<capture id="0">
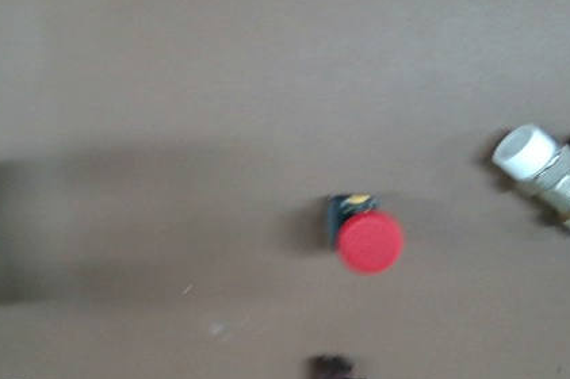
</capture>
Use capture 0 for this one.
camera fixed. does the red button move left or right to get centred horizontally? left
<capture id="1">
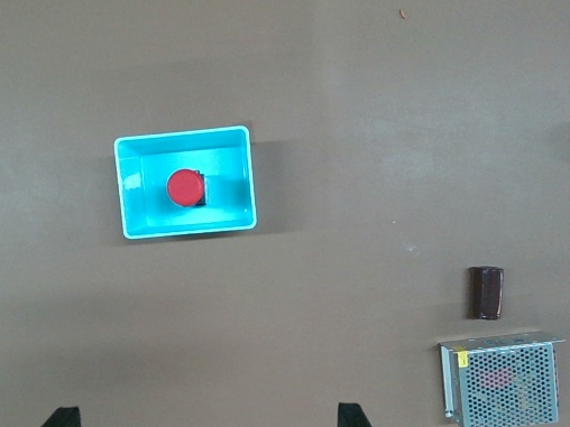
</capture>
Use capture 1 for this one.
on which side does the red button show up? left
